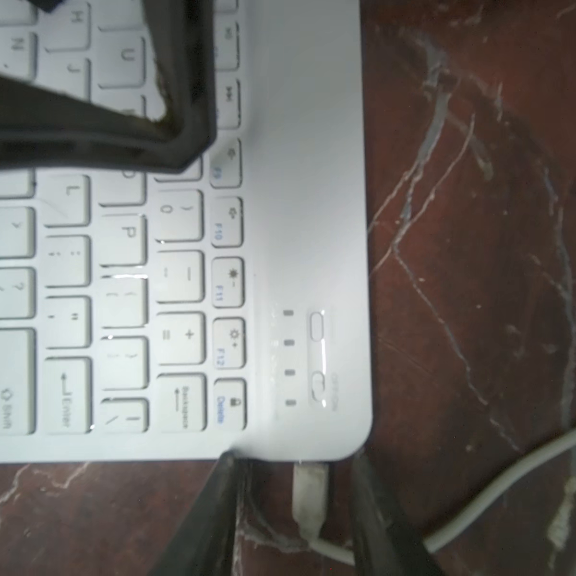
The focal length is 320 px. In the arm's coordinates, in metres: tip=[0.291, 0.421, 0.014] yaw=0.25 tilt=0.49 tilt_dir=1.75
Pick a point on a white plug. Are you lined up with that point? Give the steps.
White plug: at (310, 494)
Where the gripper would land: (293, 467)
Gap right in the picture ≈ 0.006 m
Gap up in the picture ≈ -0.007 m
Picture right, in the arm's axes = (cos(yaw), sin(yaw)) = (cos(0.25), sin(0.25)) = (0.969, 0.247)
Picture up, in the arm's axes = (-sin(yaw), cos(yaw)) = (-0.247, 0.969)
Move = gap right × picture right + gap up × picture up = 0.006 × (0.969, 0.247) + (-0.007) × (-0.247, 0.969) = (0.008, -0.005) m
New position = tip + move = (0.291, 0.421) + (0.008, -0.005) = (0.299, 0.416) m
Distance to move = √(0.008² + (-0.005)²) = 0.009 m
Lined up (within 0.02 m)? 0.009 < 0.02, so yes
